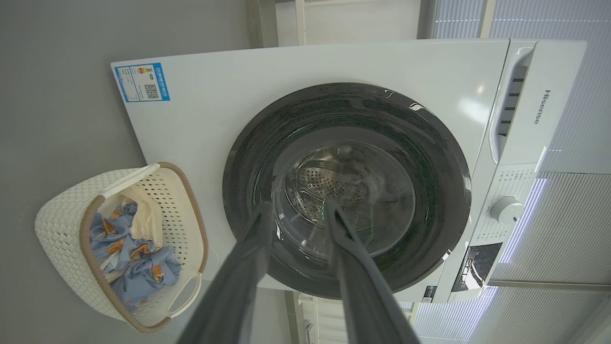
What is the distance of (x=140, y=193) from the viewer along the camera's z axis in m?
0.413

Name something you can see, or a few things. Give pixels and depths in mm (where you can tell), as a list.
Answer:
- knob [505,209]: 363 mm
- door [430,191]

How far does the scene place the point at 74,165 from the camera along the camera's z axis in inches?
13.79

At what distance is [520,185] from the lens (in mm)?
357

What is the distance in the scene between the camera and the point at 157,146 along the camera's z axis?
0.420 metres

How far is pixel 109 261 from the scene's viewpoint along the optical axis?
1.160 ft

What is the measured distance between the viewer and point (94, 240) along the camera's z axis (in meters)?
0.351

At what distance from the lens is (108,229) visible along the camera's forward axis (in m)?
0.373
